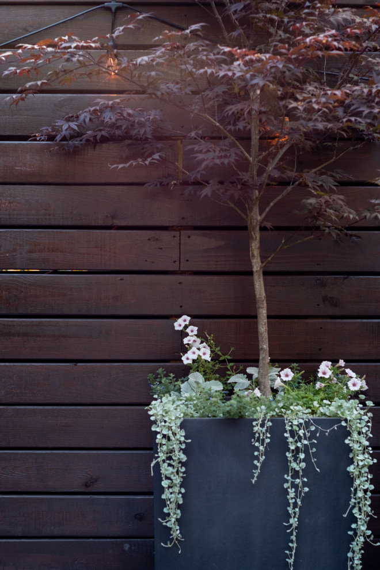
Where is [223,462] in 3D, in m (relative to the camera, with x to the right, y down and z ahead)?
(0.13, 0.71, 1.90)

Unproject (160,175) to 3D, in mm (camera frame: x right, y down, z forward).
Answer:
(-150, -565, 2432)

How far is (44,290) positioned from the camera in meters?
2.44

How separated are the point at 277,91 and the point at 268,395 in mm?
1257

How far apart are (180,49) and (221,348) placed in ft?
4.57

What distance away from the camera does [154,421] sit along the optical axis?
7.95 ft

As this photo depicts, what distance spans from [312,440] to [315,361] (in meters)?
0.59

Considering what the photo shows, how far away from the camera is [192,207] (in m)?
2.43

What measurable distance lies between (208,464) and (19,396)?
1.09m

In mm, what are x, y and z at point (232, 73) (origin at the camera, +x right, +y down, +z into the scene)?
(162, -798, 1787)

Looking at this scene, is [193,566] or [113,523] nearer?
[193,566]

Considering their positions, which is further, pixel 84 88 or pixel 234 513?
pixel 84 88

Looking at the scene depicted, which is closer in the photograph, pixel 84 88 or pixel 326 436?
pixel 326 436

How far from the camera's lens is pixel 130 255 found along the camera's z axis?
2443mm

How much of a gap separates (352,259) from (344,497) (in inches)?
45.2

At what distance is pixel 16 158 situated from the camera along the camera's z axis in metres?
2.46

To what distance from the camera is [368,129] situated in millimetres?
2209

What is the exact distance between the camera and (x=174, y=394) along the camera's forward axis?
213 cm

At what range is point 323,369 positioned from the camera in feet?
7.06

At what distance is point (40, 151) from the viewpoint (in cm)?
245

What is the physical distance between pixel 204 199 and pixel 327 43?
940mm
